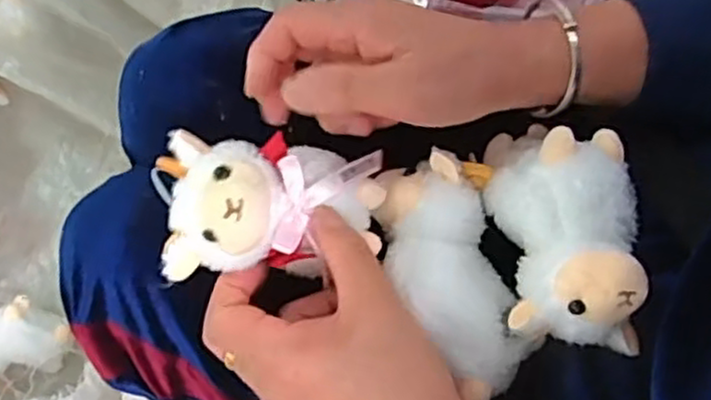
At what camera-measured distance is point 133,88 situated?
43.9cm

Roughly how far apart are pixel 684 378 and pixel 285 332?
0.587ft

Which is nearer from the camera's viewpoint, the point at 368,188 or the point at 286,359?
the point at 286,359

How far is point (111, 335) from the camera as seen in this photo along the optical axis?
0.414 meters

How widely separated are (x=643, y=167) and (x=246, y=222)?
218mm

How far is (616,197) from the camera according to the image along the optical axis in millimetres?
361

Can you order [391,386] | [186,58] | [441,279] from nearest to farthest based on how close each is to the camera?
1. [391,386]
2. [441,279]
3. [186,58]

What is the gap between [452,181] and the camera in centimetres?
39.0

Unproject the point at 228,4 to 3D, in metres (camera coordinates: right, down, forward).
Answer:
(-0.114, -0.177, 0.666)

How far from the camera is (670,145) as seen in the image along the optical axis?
398 millimetres

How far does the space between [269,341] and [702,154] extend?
24.0 cm

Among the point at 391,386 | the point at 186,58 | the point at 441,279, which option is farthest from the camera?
the point at 186,58

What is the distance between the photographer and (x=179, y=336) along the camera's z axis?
39.9cm

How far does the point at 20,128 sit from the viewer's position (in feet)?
2.976

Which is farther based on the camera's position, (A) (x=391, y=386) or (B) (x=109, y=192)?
(B) (x=109, y=192)

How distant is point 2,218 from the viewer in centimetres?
88.2

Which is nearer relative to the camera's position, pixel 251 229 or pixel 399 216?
pixel 251 229

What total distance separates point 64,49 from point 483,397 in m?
0.675

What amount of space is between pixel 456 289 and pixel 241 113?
15.6 cm

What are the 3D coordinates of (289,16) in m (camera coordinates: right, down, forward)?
(-0.033, -0.091, 0.366)

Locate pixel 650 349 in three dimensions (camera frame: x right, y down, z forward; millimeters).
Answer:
(142, 72, 356)

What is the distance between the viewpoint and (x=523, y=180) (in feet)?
1.208

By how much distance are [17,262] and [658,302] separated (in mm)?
742
